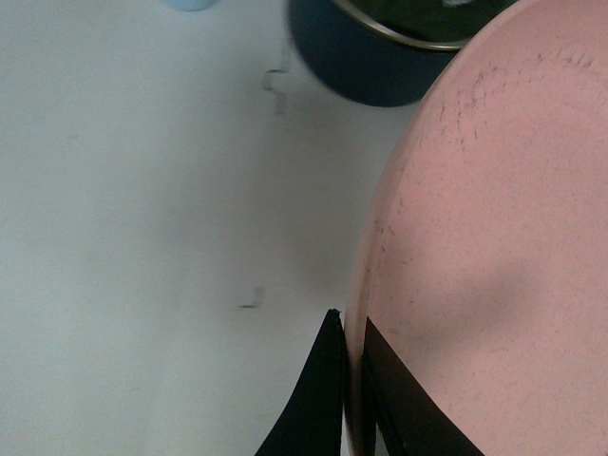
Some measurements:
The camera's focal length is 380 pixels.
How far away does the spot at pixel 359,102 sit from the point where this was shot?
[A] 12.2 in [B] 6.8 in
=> [A]
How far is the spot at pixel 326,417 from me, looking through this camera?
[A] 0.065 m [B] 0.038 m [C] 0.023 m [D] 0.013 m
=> [A]
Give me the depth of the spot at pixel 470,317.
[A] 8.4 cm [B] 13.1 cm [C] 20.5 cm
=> [B]
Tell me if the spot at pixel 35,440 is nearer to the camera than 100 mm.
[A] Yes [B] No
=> [B]
